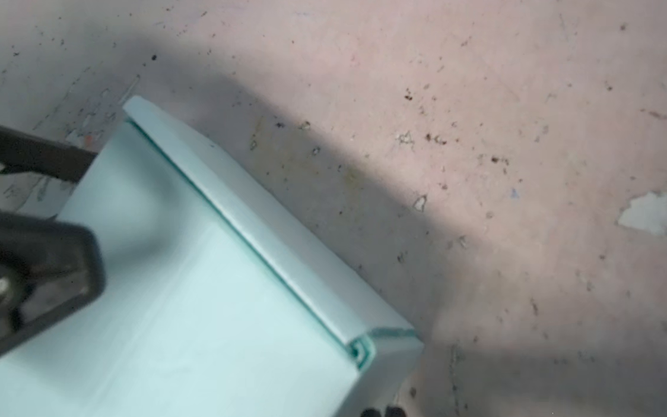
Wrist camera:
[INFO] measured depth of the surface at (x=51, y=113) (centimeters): 22.7
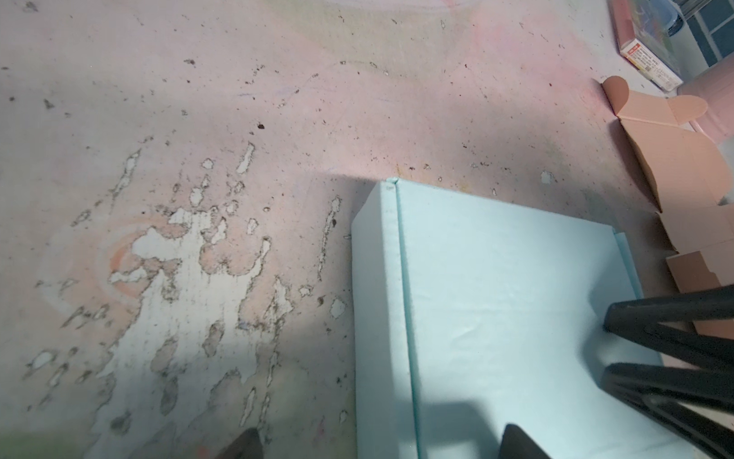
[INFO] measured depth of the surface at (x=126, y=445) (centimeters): 9.5
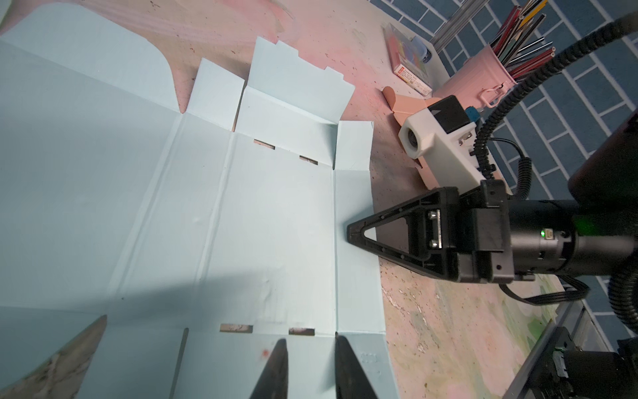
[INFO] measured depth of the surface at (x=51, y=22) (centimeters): 15.4
